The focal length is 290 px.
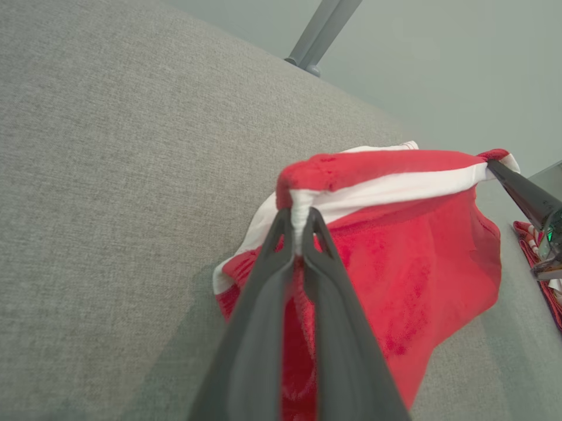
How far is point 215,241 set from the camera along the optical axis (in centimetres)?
16.3

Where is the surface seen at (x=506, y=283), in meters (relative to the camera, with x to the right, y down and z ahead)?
(0.260, 0.085, 0.314)

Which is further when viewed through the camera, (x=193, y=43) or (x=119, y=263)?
(x=193, y=43)

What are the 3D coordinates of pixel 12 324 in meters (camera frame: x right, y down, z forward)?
(-0.102, 0.044, 0.107)

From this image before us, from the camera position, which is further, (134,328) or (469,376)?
(469,376)

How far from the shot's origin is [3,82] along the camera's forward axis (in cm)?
14.2

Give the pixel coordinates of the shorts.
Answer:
(420, 257)

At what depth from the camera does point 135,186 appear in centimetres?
15.3

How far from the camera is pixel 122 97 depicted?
174 mm

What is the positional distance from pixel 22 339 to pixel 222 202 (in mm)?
108

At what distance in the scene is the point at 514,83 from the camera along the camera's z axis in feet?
2.418

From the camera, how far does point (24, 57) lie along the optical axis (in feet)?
0.507

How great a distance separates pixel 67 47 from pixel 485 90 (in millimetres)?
962

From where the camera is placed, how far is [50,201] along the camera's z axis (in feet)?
0.429

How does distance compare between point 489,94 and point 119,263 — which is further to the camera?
point 489,94

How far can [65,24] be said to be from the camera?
0.179m

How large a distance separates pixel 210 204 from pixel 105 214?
0.054 m

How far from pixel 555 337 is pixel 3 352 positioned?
48.3 centimetres
